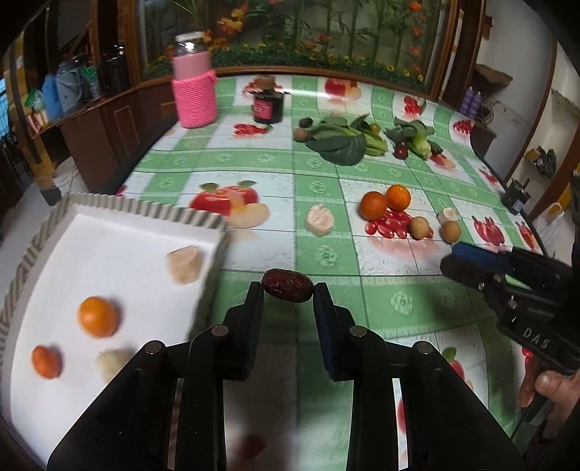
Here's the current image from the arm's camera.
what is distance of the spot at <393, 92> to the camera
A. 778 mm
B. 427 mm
B
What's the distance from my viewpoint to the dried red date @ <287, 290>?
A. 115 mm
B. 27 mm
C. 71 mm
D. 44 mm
A
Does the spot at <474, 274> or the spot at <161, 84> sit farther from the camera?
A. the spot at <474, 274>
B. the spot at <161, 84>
B
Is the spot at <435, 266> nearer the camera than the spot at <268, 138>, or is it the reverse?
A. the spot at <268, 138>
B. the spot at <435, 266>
B
